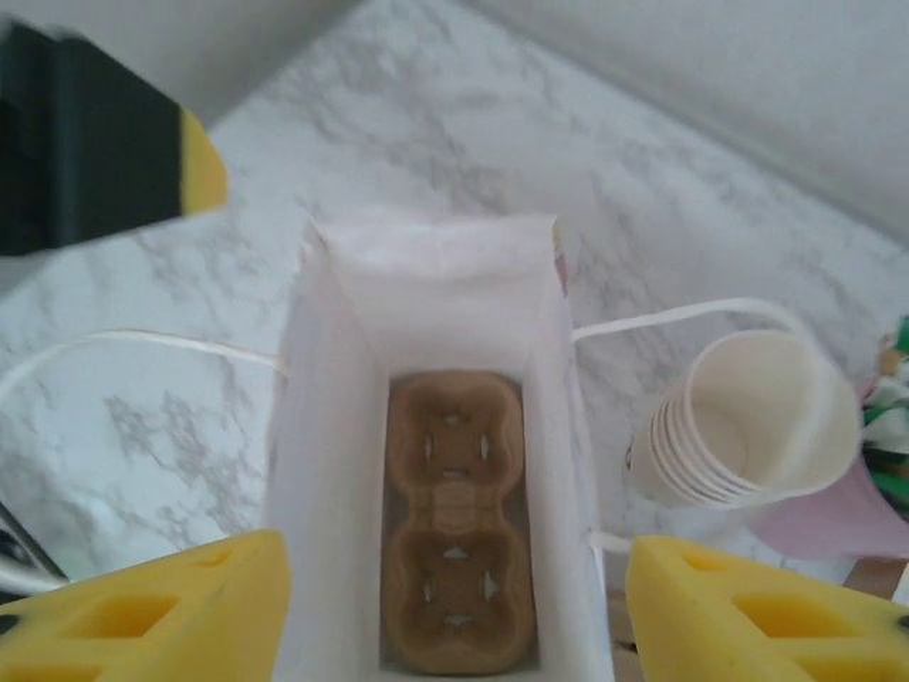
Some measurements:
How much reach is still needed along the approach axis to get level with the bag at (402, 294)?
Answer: approx. 22.3 centimeters
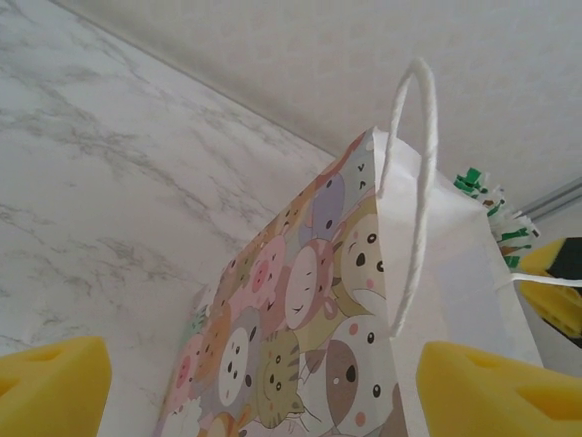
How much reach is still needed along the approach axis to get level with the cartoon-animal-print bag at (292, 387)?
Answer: approx. 6.1 centimeters
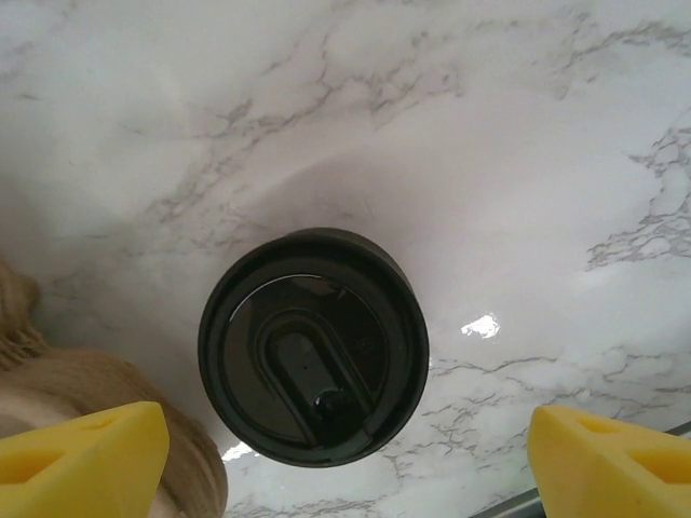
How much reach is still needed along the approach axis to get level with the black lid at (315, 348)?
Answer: approx. 6.3 centimeters
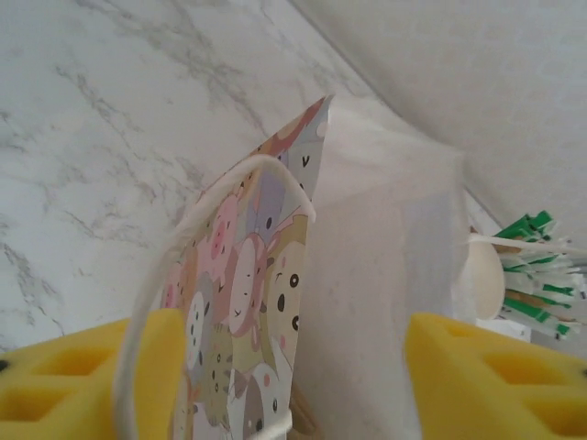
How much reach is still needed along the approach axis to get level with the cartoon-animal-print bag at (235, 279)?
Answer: approx. 8.7 centimeters
